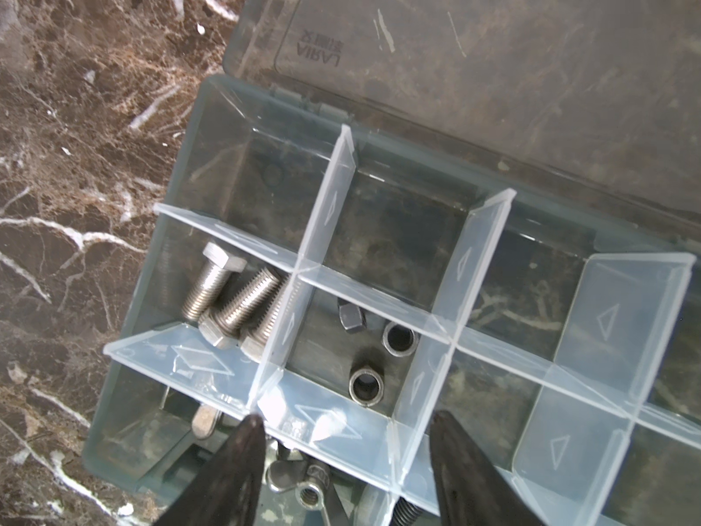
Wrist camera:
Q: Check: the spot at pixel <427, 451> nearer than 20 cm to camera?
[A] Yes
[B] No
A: A
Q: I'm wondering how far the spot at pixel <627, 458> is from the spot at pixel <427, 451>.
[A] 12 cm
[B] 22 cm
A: A
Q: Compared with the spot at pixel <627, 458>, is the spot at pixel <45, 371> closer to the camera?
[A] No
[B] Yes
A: A
